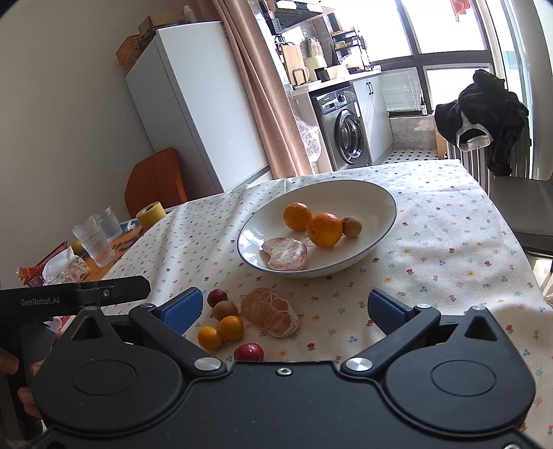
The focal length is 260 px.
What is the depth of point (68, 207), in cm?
102.6
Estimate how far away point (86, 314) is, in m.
0.068
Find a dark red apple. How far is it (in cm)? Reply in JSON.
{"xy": [248, 351], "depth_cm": 20.1}
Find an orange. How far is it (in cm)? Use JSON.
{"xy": [325, 226], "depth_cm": 29.9}
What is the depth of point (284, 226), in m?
0.386
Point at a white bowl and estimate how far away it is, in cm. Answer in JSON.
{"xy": [367, 201], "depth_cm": 34.4}
